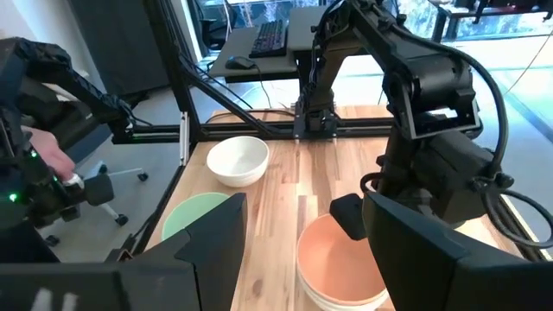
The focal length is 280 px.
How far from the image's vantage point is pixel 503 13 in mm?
2014

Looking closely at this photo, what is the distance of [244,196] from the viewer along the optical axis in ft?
0.337

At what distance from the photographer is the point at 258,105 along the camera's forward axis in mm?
1081

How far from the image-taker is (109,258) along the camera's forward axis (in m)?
0.509

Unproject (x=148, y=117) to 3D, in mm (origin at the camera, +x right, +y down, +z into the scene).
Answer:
(-1373, -400, 2907)

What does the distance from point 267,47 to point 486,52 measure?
3.481 meters

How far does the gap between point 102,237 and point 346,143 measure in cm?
165.5

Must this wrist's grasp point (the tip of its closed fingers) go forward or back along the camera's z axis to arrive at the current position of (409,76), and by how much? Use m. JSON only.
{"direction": "forward", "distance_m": 0.182}

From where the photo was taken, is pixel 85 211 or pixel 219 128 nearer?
pixel 219 128

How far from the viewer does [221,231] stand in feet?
0.244

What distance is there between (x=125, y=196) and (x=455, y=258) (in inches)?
87.77

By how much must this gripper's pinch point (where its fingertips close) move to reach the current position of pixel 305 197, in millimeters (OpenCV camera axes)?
(49, 78, 554)

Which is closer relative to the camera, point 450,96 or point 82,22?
point 450,96

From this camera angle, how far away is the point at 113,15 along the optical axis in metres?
2.708

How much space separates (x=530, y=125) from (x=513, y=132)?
0.634 feet

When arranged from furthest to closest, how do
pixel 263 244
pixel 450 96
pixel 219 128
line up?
pixel 219 128, pixel 263 244, pixel 450 96

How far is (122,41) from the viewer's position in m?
2.850

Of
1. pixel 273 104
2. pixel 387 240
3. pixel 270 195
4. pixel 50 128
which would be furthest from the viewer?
pixel 50 128

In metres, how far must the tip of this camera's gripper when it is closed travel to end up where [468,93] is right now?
0.265

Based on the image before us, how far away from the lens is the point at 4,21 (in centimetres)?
208.6

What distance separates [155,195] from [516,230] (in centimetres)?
193.9

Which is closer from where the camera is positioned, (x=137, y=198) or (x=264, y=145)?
(x=264, y=145)

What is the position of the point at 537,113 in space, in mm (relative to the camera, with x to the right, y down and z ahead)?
(2206, -368, 2394)

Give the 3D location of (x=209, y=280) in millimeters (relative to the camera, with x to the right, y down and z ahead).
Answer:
(-17, 29, 66)

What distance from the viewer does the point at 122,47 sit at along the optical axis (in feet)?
9.457

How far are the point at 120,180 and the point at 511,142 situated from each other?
2.977 metres

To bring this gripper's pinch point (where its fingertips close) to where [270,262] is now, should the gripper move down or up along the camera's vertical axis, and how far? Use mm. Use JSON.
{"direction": "down", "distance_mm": 185}
